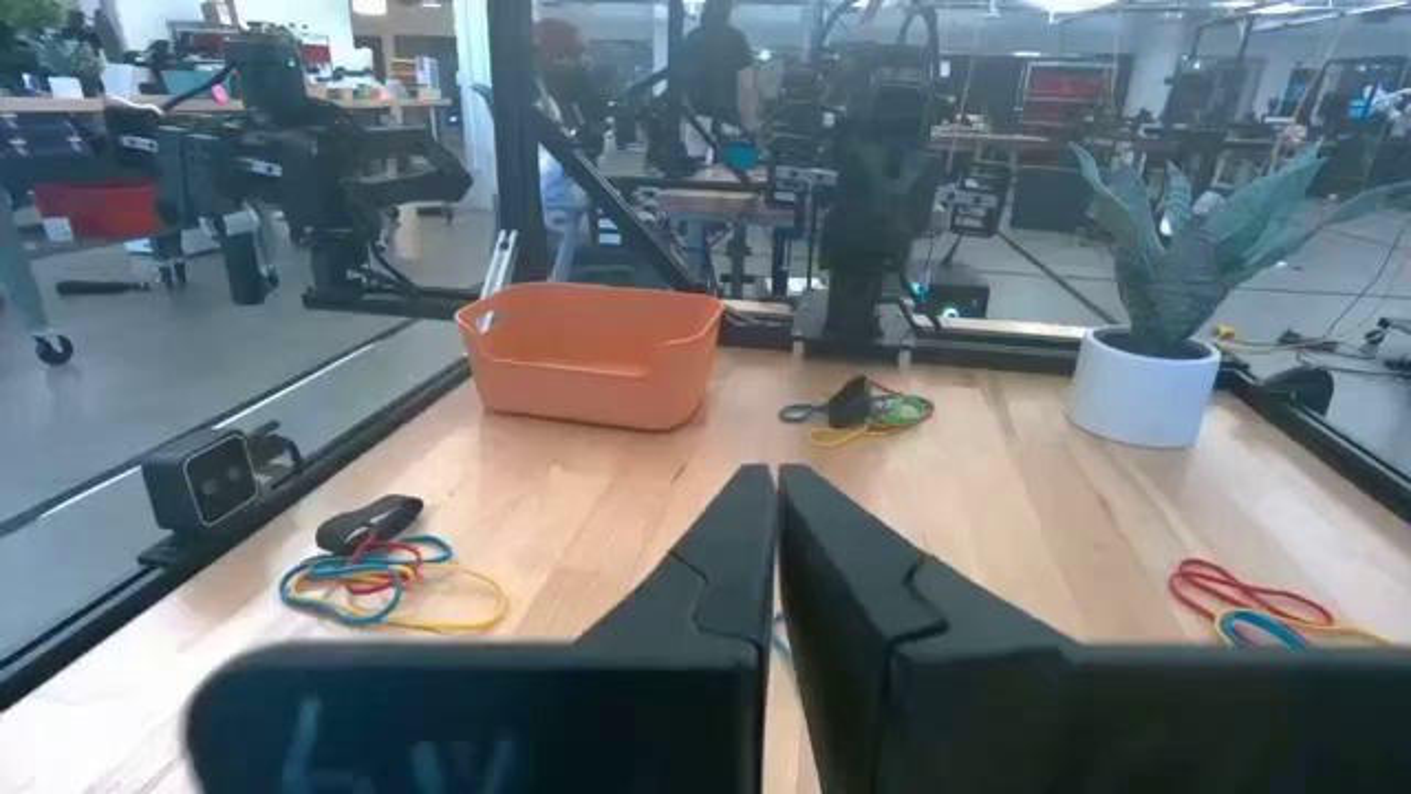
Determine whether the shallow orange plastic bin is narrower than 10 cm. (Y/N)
N.

